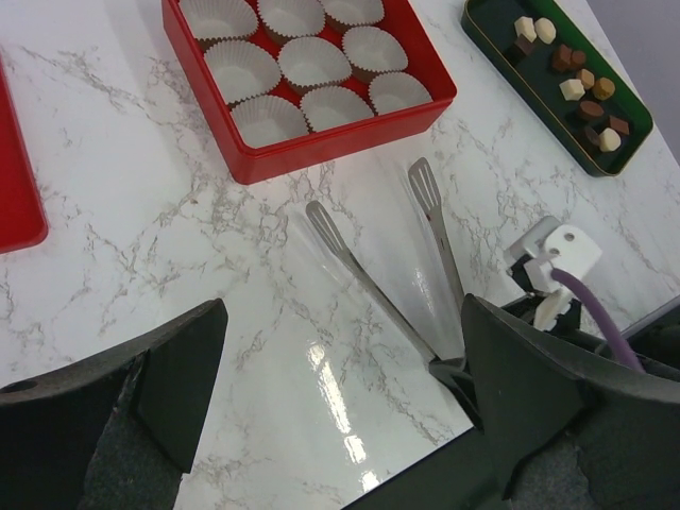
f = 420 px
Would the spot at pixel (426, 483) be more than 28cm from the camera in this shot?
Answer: yes
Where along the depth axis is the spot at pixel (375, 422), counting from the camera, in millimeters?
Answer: 379
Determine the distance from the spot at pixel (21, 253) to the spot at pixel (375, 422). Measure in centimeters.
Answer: 32.5
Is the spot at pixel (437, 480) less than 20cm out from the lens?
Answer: no
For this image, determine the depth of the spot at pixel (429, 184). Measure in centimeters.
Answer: 47.3
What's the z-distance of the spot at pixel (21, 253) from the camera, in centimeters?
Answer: 32.2
